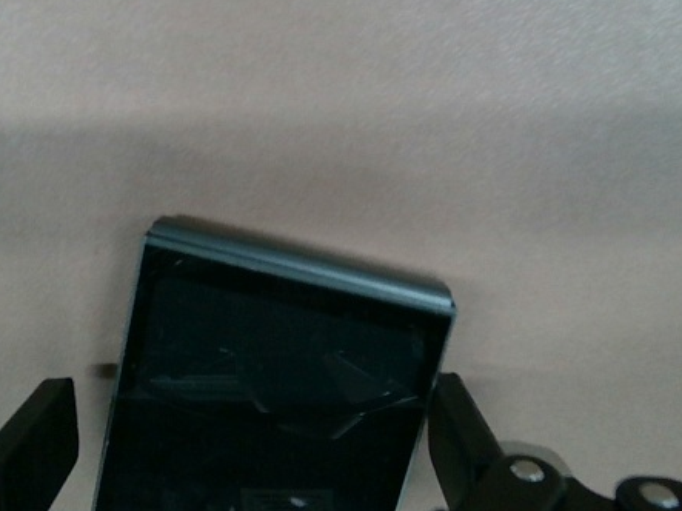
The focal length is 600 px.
* **lens-to-black phone at x=274, y=416 distance:** 135 millimeters
* **the black phone at x=274, y=416 offset left or right of the jaws:** Right: 7 millimeters
